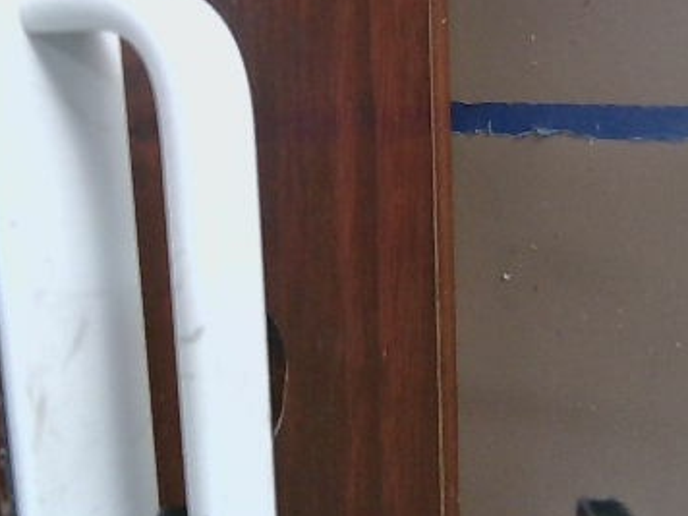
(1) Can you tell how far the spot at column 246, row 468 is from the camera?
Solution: ~13.0 centimeters
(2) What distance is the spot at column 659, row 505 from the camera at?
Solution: ~26.6 centimeters
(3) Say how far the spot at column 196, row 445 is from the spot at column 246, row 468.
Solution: ~0.9 centimeters
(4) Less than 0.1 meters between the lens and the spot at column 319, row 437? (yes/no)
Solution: no
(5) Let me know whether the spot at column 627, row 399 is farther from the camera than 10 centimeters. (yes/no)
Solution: yes
